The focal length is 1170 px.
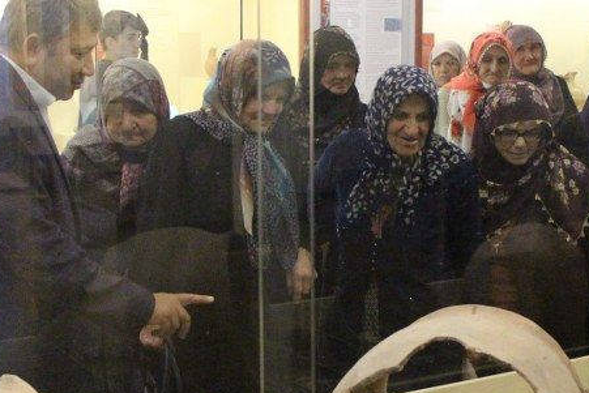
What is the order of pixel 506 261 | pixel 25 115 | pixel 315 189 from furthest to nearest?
pixel 506 261 > pixel 315 189 > pixel 25 115

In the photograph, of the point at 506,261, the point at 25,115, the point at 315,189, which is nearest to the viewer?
the point at 25,115

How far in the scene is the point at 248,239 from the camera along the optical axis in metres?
1.92

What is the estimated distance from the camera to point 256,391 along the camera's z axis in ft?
6.42

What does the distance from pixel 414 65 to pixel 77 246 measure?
32.4 inches

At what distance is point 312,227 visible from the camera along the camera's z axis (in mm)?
2081

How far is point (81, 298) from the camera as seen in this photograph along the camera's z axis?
1.73 meters

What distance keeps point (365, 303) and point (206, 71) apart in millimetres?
679

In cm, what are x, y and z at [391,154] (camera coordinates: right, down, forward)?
(19, -8, 226)

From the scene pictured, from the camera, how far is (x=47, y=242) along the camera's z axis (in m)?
1.69

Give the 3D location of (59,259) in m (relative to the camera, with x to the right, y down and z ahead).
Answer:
(-0.34, 0.09, 1.71)

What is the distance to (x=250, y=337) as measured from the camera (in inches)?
75.8

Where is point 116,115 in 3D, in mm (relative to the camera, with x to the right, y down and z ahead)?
(-258, -117, 1733)

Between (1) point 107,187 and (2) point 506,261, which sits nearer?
(1) point 107,187

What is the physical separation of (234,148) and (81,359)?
1.35 feet

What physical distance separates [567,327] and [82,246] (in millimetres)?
1399

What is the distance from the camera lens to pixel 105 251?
1750 millimetres

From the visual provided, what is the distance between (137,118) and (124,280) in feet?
0.80

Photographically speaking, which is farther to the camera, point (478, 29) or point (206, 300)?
point (478, 29)

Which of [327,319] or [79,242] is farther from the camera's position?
[327,319]

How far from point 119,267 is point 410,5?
80 cm

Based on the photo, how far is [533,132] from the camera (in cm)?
251

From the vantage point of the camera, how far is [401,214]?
2.31m
